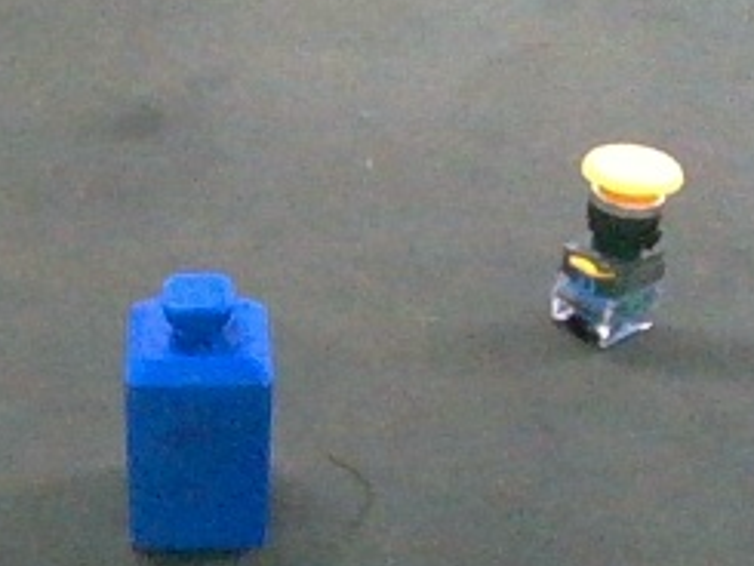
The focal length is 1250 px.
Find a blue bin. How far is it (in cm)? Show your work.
Position in the image: (195, 339)
Opposite edges: (200, 275), (200, 549)
Span in pixels = 549 - 275 = 274 px
Physical span ~ 9.3 cm
Depth = focal length * physical span / span in pixels = 1250 * 9.3 / 274 = 42.4 cm
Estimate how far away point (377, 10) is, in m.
0.92
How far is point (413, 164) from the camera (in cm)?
69.5
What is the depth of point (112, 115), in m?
0.74
